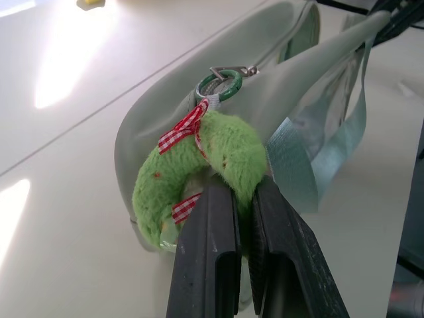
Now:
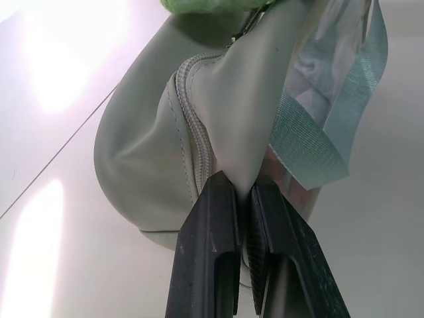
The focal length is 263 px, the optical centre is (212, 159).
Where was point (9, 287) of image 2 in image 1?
out of view
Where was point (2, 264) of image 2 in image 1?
out of view
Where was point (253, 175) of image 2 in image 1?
moved
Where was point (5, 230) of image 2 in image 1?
out of view
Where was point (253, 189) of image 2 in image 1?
on the gripper
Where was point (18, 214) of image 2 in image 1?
out of view
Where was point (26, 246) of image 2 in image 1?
out of view
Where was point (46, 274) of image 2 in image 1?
out of view
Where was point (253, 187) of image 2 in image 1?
on the gripper
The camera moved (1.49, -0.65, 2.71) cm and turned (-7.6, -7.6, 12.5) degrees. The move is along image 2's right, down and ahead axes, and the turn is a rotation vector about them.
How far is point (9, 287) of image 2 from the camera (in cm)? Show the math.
Same point in image 1: out of view, so can't triangulate
Estimated depth ≈ 23.4 cm
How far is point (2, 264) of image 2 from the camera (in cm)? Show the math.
Same point in image 1: out of view, so can't triangulate
Estimated depth ≈ 24.9 cm
